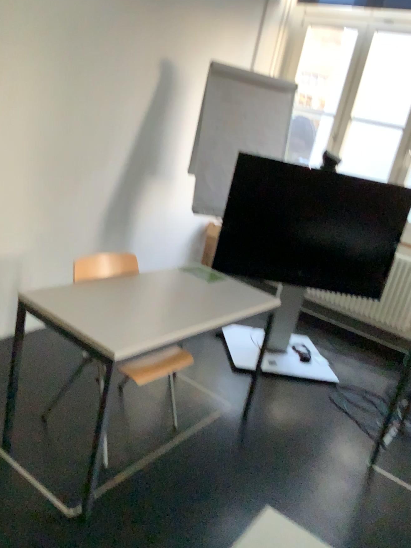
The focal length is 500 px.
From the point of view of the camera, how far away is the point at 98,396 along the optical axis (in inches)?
82.8

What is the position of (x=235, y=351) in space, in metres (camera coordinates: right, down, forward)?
(0.21, 0.54, 3.51)

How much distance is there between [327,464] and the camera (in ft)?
8.44

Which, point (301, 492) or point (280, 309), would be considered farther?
point (280, 309)

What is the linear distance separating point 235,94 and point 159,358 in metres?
2.12

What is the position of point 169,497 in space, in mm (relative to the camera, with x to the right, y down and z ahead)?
(-152, 937, 2119)

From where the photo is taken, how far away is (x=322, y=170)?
344 centimetres

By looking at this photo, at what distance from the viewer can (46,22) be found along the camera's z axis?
2.63 m

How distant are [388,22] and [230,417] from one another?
11.5 ft

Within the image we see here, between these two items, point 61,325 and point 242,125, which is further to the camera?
point 242,125

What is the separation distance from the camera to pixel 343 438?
283cm

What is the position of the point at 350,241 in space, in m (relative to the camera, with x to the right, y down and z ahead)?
(1.02, -0.23, 3.53)

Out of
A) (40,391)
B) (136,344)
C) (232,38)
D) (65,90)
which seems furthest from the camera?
(232,38)

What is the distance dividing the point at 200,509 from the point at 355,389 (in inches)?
67.5

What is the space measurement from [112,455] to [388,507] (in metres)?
1.30

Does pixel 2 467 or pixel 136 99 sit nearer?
pixel 2 467

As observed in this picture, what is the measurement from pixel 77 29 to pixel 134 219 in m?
1.43

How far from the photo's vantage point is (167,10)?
3355 millimetres

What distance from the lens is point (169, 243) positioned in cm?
426

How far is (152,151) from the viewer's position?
12.3 feet

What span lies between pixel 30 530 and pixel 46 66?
2.27 m

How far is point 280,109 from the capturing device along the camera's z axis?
3.76 meters

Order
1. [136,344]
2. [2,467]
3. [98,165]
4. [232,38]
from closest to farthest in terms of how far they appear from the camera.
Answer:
[136,344]
[2,467]
[98,165]
[232,38]
